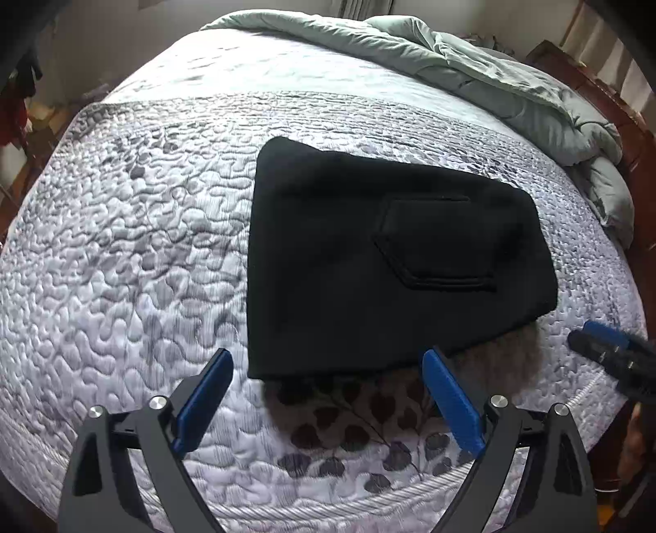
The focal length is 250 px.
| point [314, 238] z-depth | 0.188 meters |
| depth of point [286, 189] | 0.200 meters |
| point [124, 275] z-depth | 0.178 meters |
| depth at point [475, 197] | 0.217 meters |
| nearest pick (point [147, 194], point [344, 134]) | Point [147, 194] |
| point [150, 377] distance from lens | 0.148 meters |
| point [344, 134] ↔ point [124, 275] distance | 0.341 meters |
